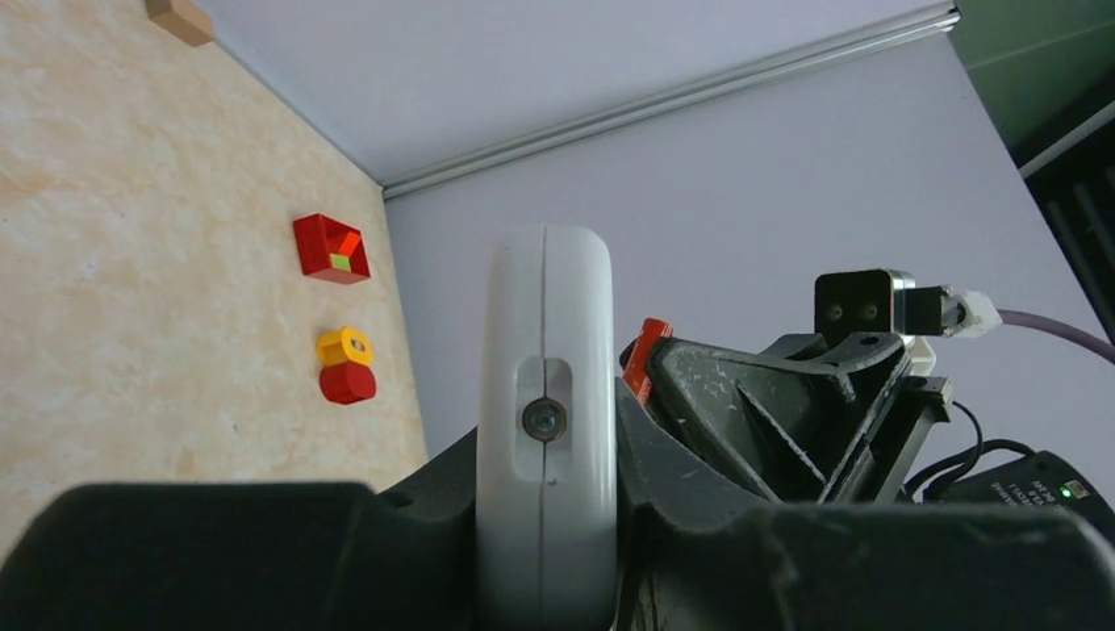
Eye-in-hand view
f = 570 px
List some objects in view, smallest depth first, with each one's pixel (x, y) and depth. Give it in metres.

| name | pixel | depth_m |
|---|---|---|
| red block | [347, 383] | 0.598 |
| yellow cylinder block | [347, 343] | 0.617 |
| red open box | [330, 250] | 0.678 |

